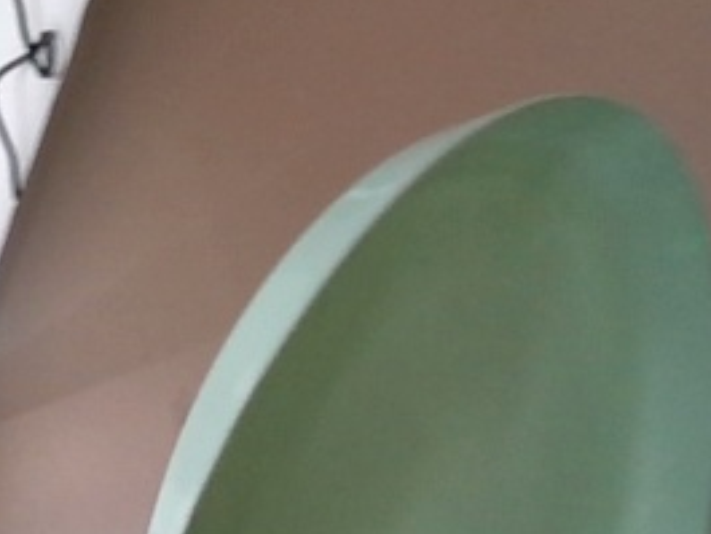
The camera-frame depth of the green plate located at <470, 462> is 206 millimeters.
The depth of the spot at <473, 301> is 192 millimeters.
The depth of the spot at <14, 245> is 839 millimeters.
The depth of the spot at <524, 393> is 209 millimeters.
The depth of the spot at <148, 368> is 600 millimeters.
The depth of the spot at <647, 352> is 223 millimeters.
